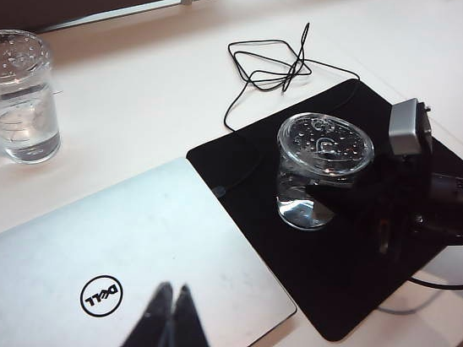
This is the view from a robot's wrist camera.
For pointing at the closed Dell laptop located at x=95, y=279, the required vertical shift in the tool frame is down.
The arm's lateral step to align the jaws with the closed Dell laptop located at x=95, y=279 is 11.1 cm left.
